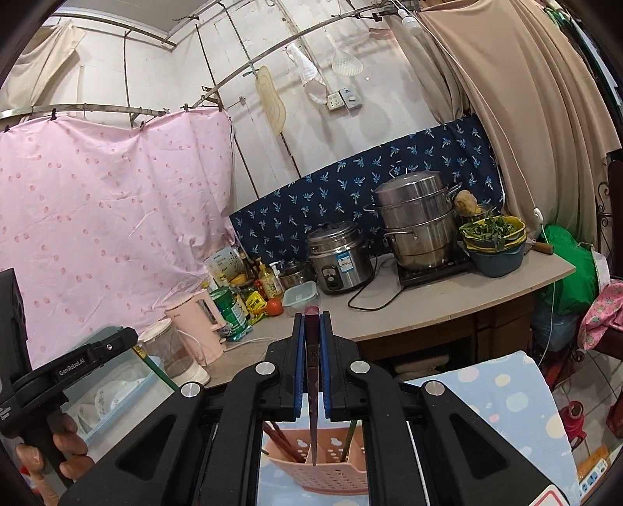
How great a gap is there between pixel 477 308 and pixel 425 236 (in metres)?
0.301

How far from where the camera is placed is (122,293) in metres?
0.655

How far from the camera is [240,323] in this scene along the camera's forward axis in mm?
954

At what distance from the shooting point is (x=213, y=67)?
44.86 inches

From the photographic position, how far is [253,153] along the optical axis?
1293mm

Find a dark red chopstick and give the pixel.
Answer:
(312,409)

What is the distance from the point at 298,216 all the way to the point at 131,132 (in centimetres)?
99.3

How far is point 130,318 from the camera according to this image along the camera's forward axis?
25.88 inches

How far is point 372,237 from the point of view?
1.205 m

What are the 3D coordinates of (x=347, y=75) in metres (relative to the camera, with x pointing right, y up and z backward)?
(0.153, 0.838, -0.839)

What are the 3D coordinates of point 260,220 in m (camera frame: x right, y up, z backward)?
(-0.297, 0.233, -1.318)

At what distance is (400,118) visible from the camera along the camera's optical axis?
1.035 metres

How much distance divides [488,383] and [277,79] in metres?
1.610

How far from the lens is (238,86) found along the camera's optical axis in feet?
3.772

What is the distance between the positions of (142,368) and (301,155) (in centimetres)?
122.7

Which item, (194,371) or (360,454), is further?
(194,371)

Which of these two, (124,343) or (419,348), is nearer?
(124,343)
